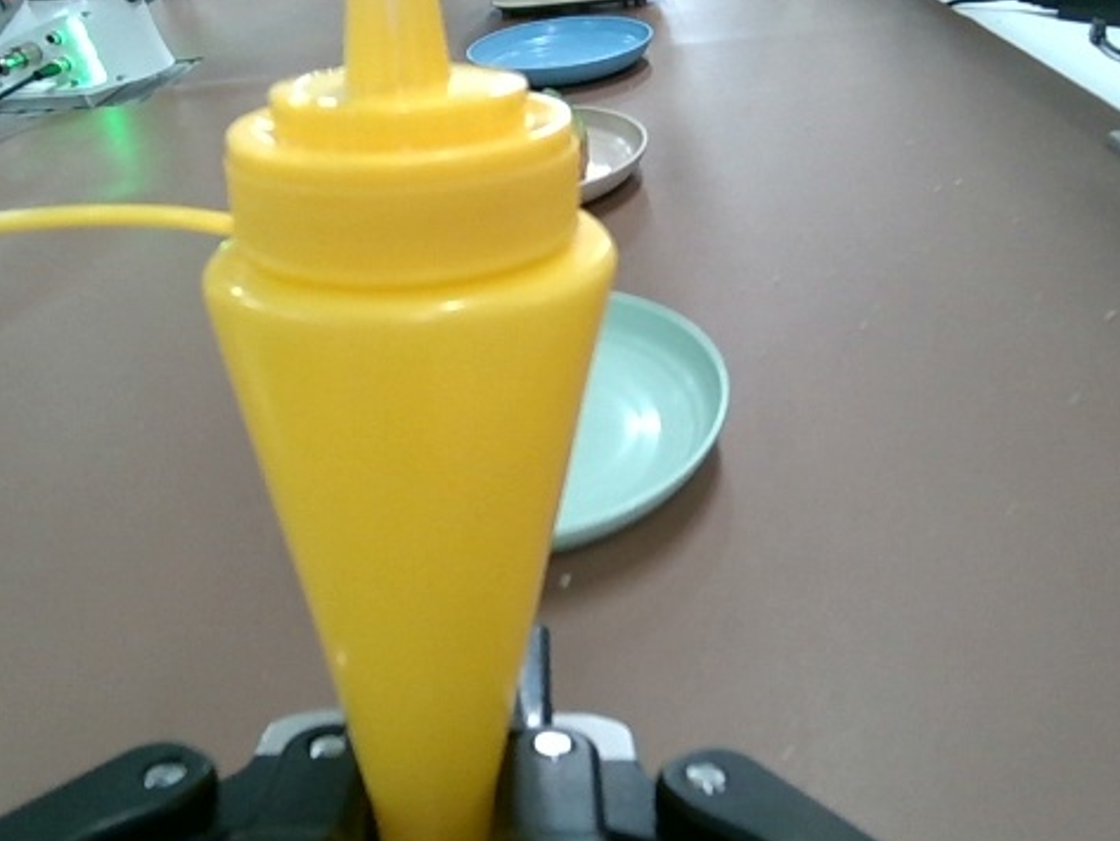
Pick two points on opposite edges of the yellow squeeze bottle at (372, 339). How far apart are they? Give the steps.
Real size ≈ 3.7 cm
Edge pixels: (210, 306), (584, 383)
Size in pixels = sqrt((584 - 210)^2 + (383 - 306)^2) = 382 px
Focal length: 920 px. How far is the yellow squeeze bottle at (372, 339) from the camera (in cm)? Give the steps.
Depth = focal length * real size / size in pixels = 920 * 3.7 / 382 = 8.9 cm
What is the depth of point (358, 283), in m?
0.081
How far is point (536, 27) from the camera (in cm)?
105.4
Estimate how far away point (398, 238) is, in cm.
8.1
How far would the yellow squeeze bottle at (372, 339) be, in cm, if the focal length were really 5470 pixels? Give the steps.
Depth = focal length * real size / size in pixels = 5470 * 3.7 / 382 = 53.0 cm
